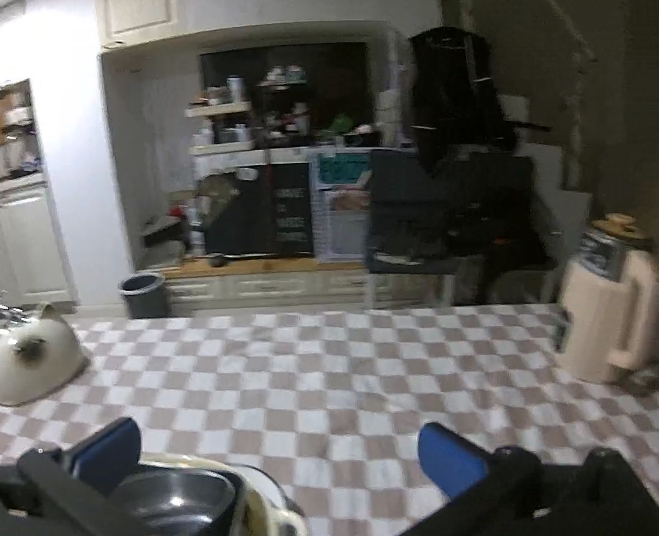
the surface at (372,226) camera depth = 207 cm
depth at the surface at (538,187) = 213 cm
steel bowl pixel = (174,497)
